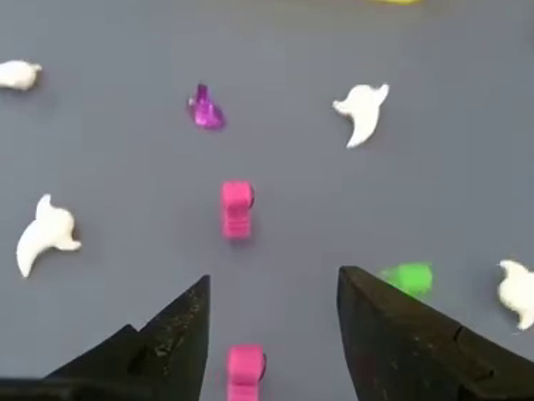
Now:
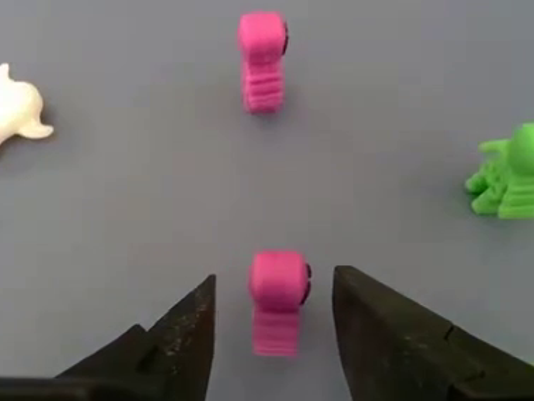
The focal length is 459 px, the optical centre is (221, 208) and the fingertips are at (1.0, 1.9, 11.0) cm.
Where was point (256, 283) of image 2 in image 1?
[229, 365]
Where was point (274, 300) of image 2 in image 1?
[242, 376]
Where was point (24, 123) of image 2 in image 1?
[59, 239]
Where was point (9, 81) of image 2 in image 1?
[50, 208]
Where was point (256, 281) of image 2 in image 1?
[229, 364]
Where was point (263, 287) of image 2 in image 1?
[234, 368]
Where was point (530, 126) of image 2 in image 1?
[402, 267]
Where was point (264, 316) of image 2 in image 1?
[235, 388]
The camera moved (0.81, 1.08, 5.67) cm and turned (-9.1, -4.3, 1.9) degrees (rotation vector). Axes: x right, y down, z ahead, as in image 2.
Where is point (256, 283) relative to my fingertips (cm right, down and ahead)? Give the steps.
Same point in image 1: (229, 365)
Lens distortion: small, but the shift is too small to rely on once the turn is undone
Estimated depth ≈ 9.2 cm
Right of the camera = (x − centre x) × depth / focal length = (256 − 221) × 9.2 / 459 = 0.7 cm
Down from the camera = (y − centre y) × depth / focal length = (283 − 208) × 9.2 / 459 = 1.5 cm
Offset = (right, down, depth) − fingertips = (0.7, 1.5, 9.2) − (1.0, 1.9, 11.0) = (-0.3, -0.4, -1.8) cm
Would closing now pinch that exact spot? yes
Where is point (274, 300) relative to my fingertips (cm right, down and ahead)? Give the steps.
Same point in image 1: (242, 376)
Lens distortion: small
Without the rotation = (242, 376) rotated by (9.1, 4.3, -1.9) degrees = (279, 297)
Shift in x = 279 − 274 = 5 px, too small to triangulate
Estimated depth ≈ 9.2 cm
Right of the camera = (x − centre x) × depth / focal length = (274 − 221) × 9.2 / 459 = 1.1 cm
Down from the camera = (y − centre y) × depth / focal length = (300 − 208) × 9.2 / 459 = 1.8 cm
Offset = (right, down, depth) − fingertips = (1.1, 1.8, 9.2) − (1.0, 1.9, 11.0) = (0.1, -0.1, -1.8) cm
Would closing now pinch that exact spot? yes
